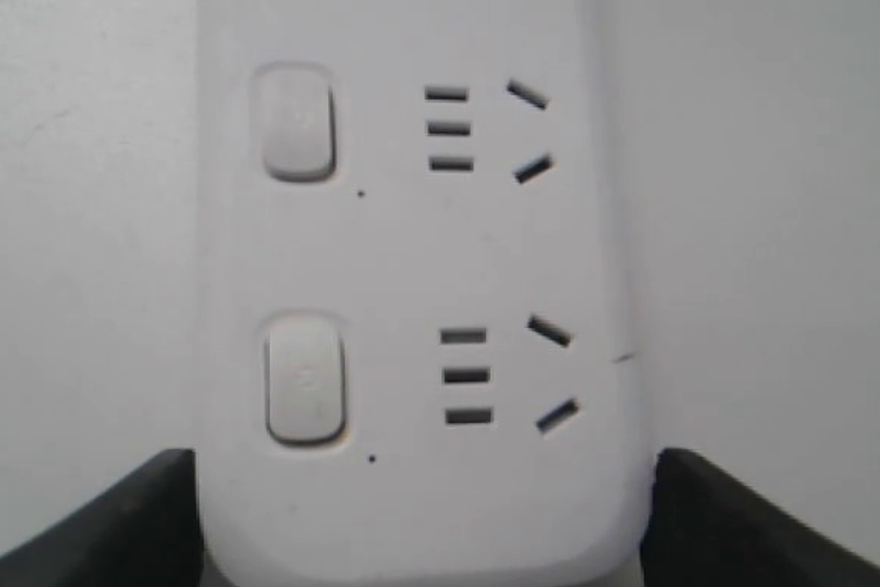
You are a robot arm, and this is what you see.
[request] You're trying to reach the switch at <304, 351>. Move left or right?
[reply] Left, I think.
